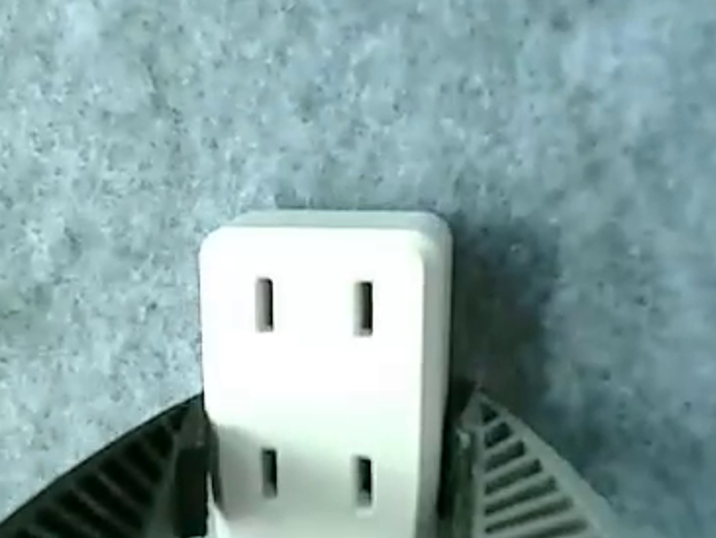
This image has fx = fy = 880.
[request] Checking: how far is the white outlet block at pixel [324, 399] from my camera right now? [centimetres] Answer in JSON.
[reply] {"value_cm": 11.2}
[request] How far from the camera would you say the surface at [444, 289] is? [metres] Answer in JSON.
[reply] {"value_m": 0.110}
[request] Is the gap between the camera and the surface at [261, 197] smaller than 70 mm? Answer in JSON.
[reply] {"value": false}
